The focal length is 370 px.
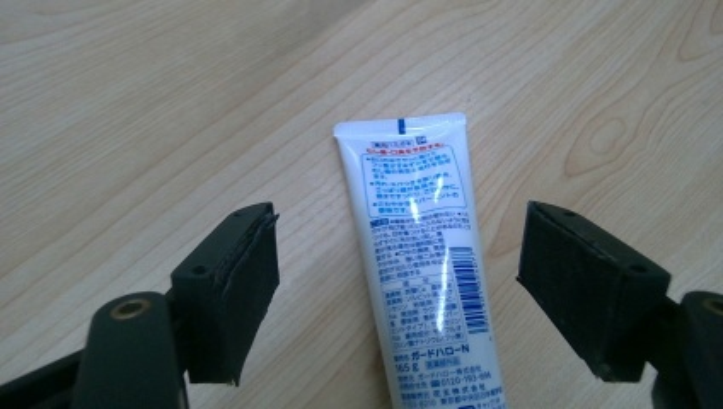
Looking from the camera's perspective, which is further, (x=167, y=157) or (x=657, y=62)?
(x=657, y=62)

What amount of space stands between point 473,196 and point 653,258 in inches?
3.70

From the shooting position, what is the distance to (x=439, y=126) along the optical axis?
0.17 metres

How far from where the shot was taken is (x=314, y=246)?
16.4 centimetres

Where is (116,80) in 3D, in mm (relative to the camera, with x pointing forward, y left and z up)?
(176, 118, 60)

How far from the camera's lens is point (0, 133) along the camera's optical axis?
167 millimetres

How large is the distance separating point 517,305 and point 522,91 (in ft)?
0.35

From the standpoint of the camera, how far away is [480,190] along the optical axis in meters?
0.17

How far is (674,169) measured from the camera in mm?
183

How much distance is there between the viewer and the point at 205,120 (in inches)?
6.86

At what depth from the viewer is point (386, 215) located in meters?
0.15

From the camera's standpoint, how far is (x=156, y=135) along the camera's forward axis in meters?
0.17

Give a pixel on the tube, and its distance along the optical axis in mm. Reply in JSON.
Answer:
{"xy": [418, 256], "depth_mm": 139}

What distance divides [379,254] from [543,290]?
0.209 feet

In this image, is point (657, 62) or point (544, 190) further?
point (657, 62)

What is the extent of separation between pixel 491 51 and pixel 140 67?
176mm

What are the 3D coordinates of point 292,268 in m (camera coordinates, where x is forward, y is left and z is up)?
(0.161, 0.030, -0.028)
